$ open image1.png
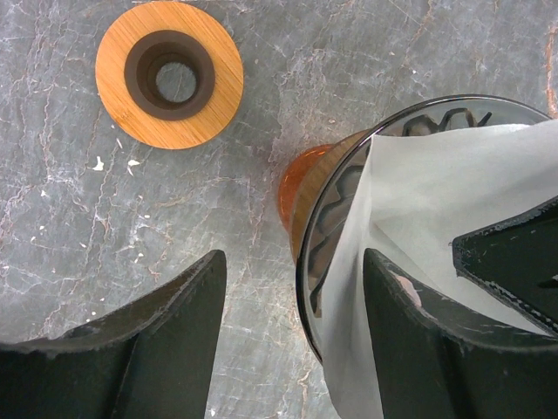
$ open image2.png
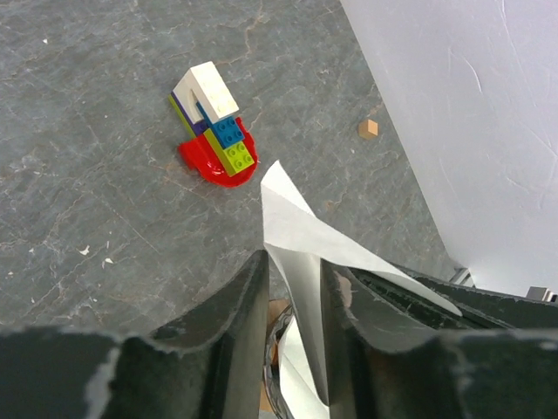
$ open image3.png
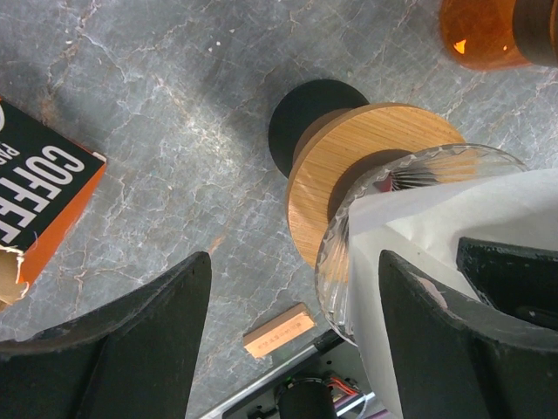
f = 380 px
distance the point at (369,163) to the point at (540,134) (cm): 26.7
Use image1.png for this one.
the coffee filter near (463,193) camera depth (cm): 14.7
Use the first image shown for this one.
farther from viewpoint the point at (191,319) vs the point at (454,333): point at (191,319)
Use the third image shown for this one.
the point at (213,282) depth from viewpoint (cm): 36.9
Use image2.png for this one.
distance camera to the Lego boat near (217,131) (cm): 45.5
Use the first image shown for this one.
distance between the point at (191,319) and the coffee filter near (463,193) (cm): 11.3
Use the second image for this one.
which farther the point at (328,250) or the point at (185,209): point at (185,209)
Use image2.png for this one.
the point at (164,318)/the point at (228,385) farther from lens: point at (164,318)
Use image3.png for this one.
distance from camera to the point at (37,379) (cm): 5.2
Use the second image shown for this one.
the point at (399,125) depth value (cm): 76.7
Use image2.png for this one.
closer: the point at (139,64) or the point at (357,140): point at (139,64)
